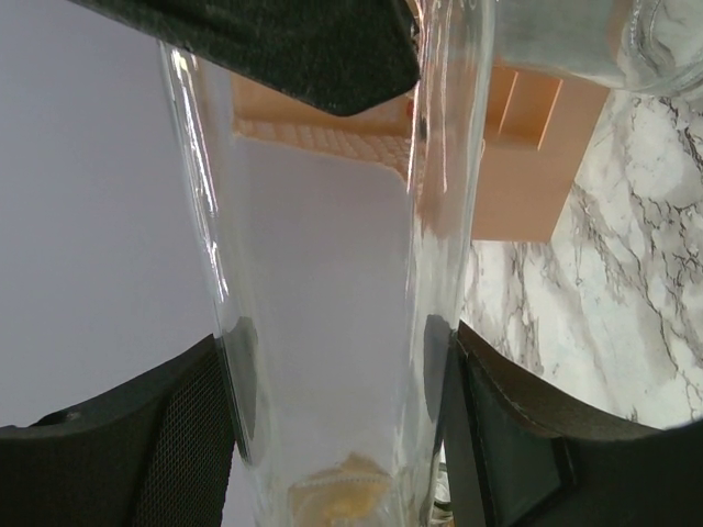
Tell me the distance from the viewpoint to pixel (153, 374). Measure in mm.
97 millimeters

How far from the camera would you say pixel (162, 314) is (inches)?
23.7 inches

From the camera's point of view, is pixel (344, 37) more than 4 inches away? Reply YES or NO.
NO

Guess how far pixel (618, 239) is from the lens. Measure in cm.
33.3 centimeters

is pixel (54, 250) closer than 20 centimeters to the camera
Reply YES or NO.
NO

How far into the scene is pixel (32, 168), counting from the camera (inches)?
23.7 inches

